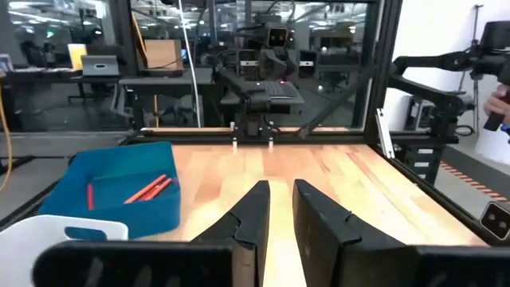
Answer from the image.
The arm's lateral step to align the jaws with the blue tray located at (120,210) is 0.206 m to the left.
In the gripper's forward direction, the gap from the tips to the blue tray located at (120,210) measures 0.215 m.
